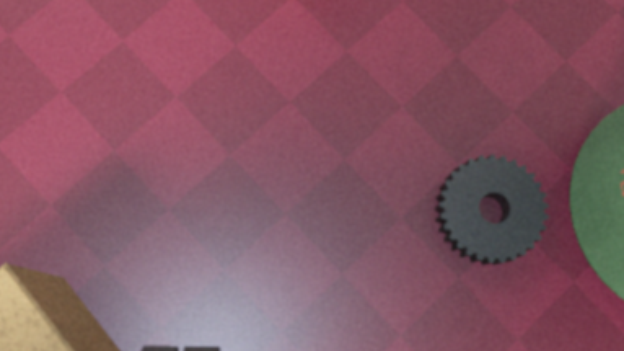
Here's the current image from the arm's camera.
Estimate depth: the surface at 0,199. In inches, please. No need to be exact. approx. 8 inches
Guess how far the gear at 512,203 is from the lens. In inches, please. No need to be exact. approx. 8 inches
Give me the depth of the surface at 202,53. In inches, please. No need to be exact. approx. 8 inches
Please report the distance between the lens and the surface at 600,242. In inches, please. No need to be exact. approx. 7 inches
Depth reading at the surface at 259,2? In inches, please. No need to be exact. approx. 9 inches
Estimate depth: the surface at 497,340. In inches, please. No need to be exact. approx. 8 inches
